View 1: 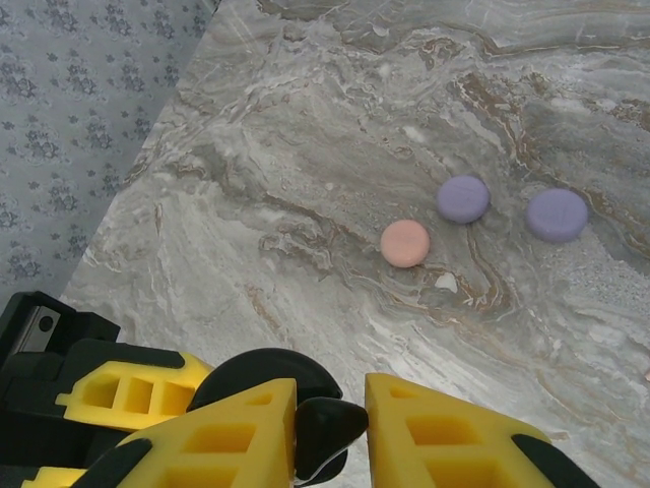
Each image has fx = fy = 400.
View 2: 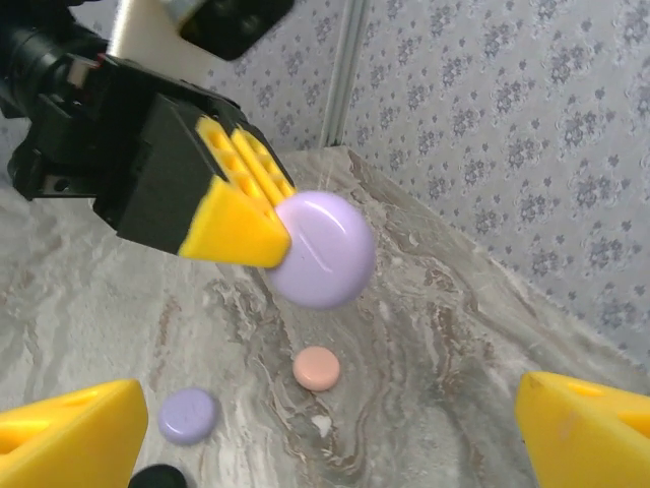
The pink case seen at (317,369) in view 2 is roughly 5 cm across.
